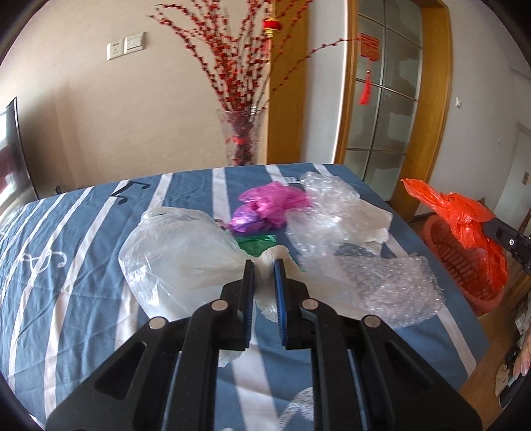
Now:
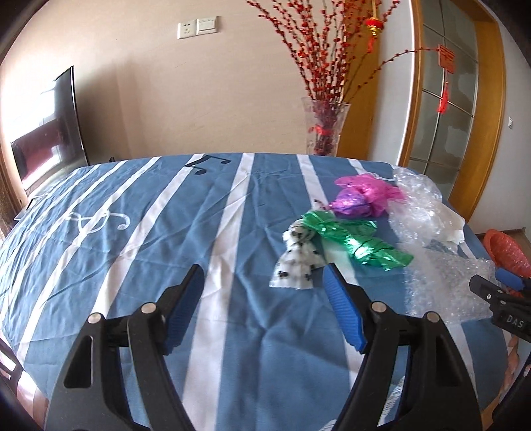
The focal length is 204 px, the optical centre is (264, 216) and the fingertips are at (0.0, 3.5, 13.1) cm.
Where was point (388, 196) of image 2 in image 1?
[289, 207]
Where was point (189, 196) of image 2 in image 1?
[111, 229]
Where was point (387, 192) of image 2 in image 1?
[288, 202]
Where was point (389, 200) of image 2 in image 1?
[287, 212]
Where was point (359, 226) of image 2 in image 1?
[256, 242]
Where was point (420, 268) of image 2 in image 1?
[323, 280]
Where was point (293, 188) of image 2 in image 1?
[200, 207]
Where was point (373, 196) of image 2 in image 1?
[267, 211]
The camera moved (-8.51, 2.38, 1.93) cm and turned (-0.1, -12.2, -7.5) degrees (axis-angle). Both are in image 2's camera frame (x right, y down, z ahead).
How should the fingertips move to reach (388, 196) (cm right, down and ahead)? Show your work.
Match in image 1: (289, 207)
Lens distortion: too large to triangulate
Depth ~ 26.3 cm
Right of the camera ~ 18.6 cm
Down from the camera ~ -3.0 cm
Offset = (right, down, depth) - fingertips = (18.6, -3.0, 26.3) - (0.0, 3.5, 13.1) = (18.6, -6.5, 13.2) cm
If I closed now, would that point be between the fingertips? no
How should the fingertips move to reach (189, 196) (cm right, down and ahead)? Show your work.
Match in image 1: (111, 229)
Lens distortion: too large to triangulate
Depth ~ 32.9 cm
Right of the camera ~ -12.8 cm
Down from the camera ~ -3.4 cm
Offset = (right, down, depth) - fingertips = (-12.8, -3.4, 32.9) - (0.0, 3.5, 13.1) = (-12.8, -6.9, 19.8) cm
If I closed now, would that point be between the fingertips? no
